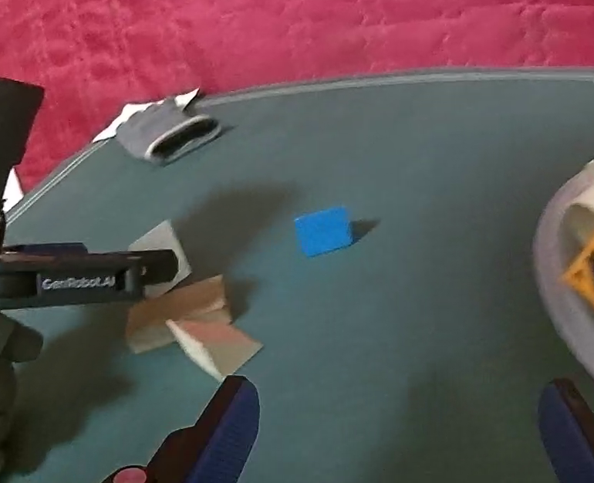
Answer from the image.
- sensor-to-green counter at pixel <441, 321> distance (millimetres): 210
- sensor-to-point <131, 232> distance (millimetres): 370
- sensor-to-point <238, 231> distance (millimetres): 325
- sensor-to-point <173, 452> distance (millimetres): 83
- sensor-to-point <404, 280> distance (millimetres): 241
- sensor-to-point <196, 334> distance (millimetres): 214
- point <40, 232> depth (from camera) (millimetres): 430
